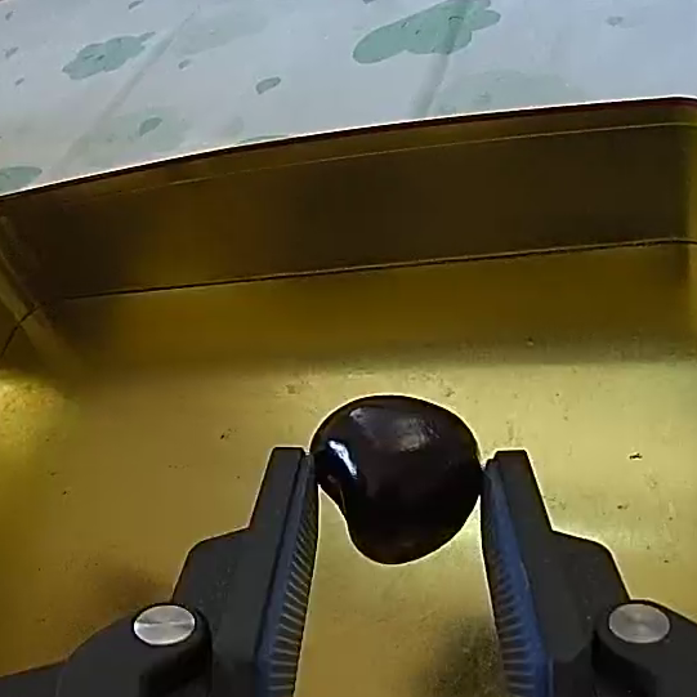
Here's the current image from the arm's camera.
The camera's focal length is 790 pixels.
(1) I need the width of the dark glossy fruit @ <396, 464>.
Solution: 2.3 cm
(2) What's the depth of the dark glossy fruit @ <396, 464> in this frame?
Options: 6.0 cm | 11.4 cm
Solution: 11.4 cm
